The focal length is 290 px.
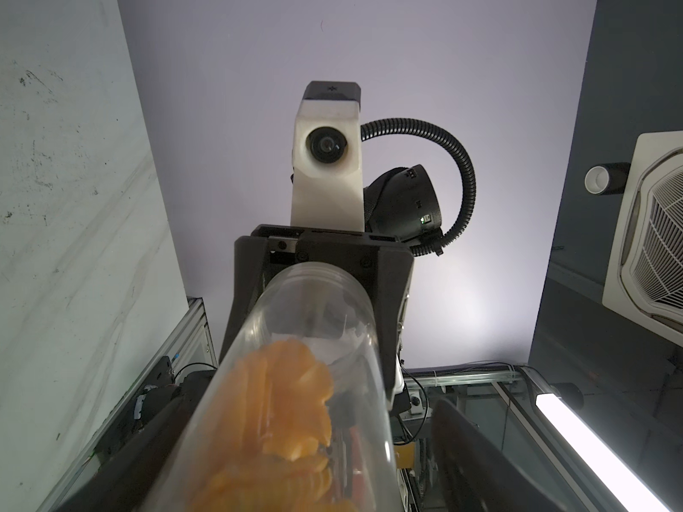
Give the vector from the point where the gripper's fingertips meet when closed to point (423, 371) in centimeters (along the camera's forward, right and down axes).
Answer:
(80.5, 25.2, 27.7)

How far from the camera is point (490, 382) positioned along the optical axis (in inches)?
35.87

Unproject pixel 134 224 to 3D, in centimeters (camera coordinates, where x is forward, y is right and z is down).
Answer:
(50.3, -38.8, -5.5)

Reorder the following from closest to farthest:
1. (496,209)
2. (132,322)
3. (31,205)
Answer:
1. (31,205)
2. (132,322)
3. (496,209)

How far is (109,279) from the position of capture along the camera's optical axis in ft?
1.408

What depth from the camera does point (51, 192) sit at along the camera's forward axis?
33.8cm

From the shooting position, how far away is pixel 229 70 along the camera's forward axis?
601 millimetres

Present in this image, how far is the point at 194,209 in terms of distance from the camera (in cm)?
68.8

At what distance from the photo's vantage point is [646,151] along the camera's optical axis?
168.1 centimetres

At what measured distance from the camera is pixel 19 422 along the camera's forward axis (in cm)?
28.2

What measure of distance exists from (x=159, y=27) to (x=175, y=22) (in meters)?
0.035

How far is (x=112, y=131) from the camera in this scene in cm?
45.9

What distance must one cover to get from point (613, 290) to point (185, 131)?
2.445m

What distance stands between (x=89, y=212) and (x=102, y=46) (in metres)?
0.276

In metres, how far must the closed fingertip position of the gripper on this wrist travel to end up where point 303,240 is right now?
0.101

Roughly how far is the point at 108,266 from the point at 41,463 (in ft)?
0.806

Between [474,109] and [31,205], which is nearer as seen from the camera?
[31,205]

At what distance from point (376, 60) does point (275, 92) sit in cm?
22.9

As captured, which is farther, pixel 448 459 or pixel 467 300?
pixel 467 300

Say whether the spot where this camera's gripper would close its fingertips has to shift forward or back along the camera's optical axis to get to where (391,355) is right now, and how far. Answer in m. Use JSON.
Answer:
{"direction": "forward", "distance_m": 0.037}

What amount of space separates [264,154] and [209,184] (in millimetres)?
152

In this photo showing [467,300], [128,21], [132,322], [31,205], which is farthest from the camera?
[467,300]

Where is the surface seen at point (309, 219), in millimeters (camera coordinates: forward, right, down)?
(188, -22, -23)

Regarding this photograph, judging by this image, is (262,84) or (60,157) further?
(262,84)

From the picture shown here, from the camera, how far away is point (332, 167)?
0.516ft

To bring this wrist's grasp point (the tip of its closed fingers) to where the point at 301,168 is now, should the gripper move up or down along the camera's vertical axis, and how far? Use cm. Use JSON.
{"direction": "up", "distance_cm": 9.4}

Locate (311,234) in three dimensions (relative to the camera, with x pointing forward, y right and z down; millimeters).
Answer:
(183, -20, -13)
